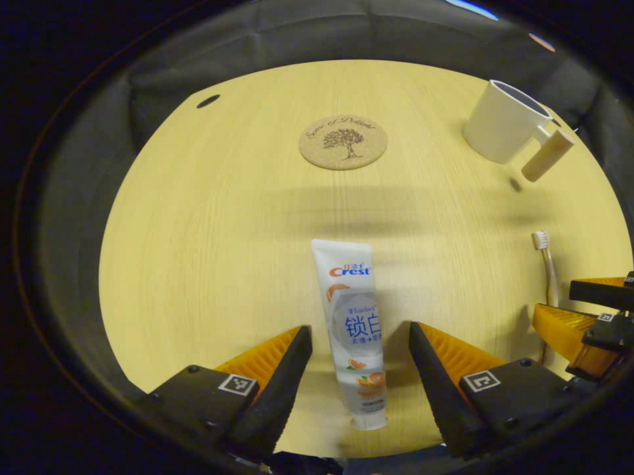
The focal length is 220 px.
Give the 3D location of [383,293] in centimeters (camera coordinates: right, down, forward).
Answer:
(4.8, 4.7, 14.6)

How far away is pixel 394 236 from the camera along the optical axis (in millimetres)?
159

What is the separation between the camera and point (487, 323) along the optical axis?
0.120 metres

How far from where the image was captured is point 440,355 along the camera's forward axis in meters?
0.080

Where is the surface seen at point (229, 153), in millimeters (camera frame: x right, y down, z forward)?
(-114, -117, 230)

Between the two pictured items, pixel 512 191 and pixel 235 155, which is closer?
pixel 512 191

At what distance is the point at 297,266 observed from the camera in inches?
6.43

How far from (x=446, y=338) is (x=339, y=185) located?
0.160 metres

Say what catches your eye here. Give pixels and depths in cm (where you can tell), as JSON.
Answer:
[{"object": "round cork coaster", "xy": [343, 133], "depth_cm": 20.6}, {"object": "toothbrush", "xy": [547, 264]}, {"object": "white cup", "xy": [504, 120]}, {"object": "toothpaste", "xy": [352, 323]}, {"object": "pale wood counter", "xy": [212, 224], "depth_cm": 19.3}]

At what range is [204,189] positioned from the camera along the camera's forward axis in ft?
0.705

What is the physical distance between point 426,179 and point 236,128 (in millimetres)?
258

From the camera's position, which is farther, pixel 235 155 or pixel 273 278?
pixel 235 155

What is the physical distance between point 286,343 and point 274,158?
0.641ft

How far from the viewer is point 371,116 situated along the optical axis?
214 mm

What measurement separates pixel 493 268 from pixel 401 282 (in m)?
0.090

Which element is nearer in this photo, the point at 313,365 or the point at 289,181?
the point at 313,365

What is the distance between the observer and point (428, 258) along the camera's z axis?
14.8 centimetres

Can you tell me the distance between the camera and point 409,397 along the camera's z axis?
112 mm
